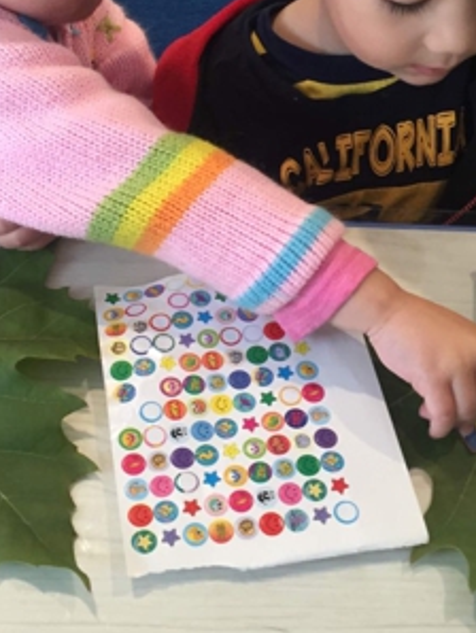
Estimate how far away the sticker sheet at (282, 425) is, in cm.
53.1
